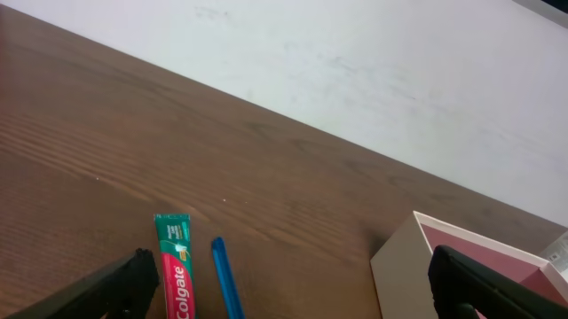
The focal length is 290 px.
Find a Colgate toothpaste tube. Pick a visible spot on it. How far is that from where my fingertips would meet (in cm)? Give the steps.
Where the fingertips would meet: at (283, 262), depth: about 9.5 cm
Colgate toothpaste tube: at (172, 224), depth: about 28.2 cm
Forward = object depth - fingertip depth = 28.2 - 9.5 = 18.7 cm
Right of the fingertips: about -11.1 cm
Down from the fingertips: about 2.9 cm
Total distance = sqrt(forward^2 + right^2 + down^2) = sqrt(18.7^2 + (-11.1)^2 + 2.9^2) = 21.9 cm
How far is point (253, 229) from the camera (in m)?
0.331
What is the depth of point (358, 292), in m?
0.315
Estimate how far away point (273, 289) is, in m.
0.280
